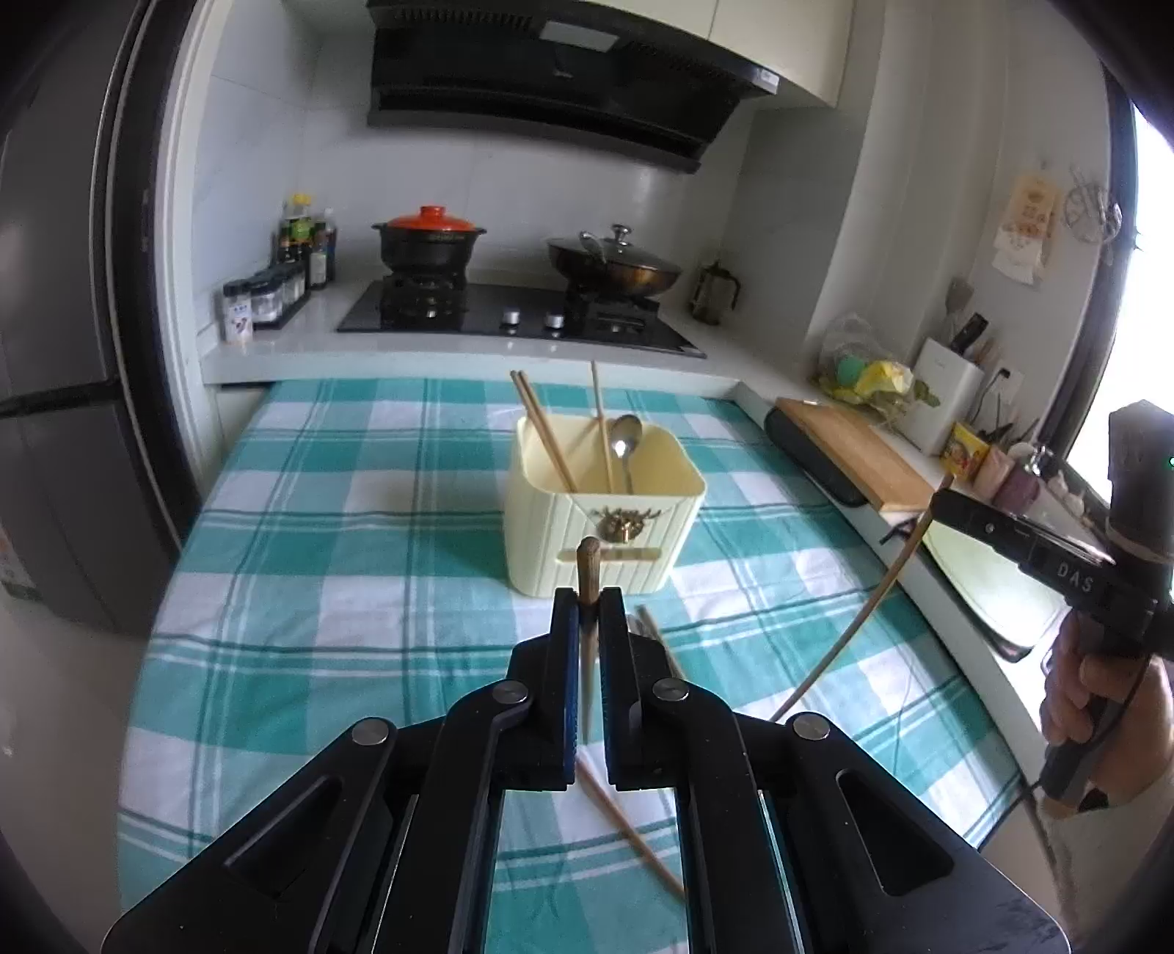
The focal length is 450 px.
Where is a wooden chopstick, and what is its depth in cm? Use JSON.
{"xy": [519, 379], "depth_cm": 43.4}
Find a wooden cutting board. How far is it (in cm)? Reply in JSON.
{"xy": [878, 472], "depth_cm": 62.8}
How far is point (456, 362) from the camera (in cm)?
71.1
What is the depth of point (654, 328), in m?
1.036
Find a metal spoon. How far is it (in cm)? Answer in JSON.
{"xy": [625, 432], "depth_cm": 45.9}
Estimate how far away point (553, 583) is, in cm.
40.8
